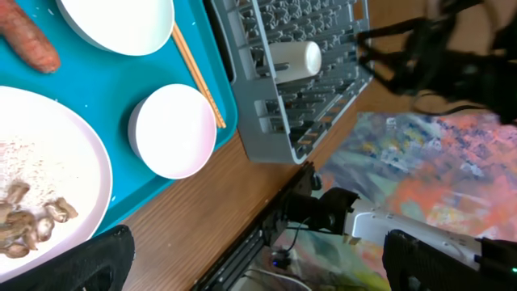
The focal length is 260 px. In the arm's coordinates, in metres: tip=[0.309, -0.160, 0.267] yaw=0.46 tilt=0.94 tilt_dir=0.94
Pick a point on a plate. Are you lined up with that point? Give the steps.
Plate: pixel (36, 118)
Going straight down, the gripper lands at: (53, 164)
Offset right in the image ≈ -0.011 m
Offset up in the image ≈ 0.047 m
Image right, in the arm's axes = (cos(yaw), sin(yaw)) = (cos(0.46), sin(0.46)) = (0.896, 0.444)
Image up, in the arm's axes = (-sin(yaw), cos(yaw)) = (-0.444, 0.896)
Move = offset right × image right + offset up × image up = -0.011 × (0.896, 0.444) + 0.047 × (-0.444, 0.896) = (-0.031, 0.037) m
New position = tip + move = (0.309, -0.160) + (-0.031, 0.037) = (0.278, -0.123) m
Length of the move = √((-0.031)² + 0.037²) = 0.048 m
Lined up (within 0.02 m)? 0.048 ≥ 0.02, so no
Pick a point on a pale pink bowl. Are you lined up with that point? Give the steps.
Pale pink bowl: pixel (173, 128)
Going straight down, the gripper lands at: (53, 164)
Offset right in the image ≈ 0.134 m
Offset up in the image ≈ 0.038 m
Image right, in the arm's axes = (cos(yaw), sin(yaw)) = (cos(0.46), sin(0.46)) = (0.896, 0.444)
Image up, in the arm's axes = (-sin(yaw), cos(yaw)) = (-0.444, 0.896)
Move = offset right × image right + offset up × image up = 0.134 × (0.896, 0.444) + 0.038 × (-0.444, 0.896) = (0.103, 0.094) m
New position = tip + move = (0.309, -0.160) + (0.103, 0.094) = (0.412, -0.066) m
Length of the move = √(0.103² + 0.094²) = 0.139 m
Lined up (within 0.02 m)? 0.139 ≥ 0.02, so no
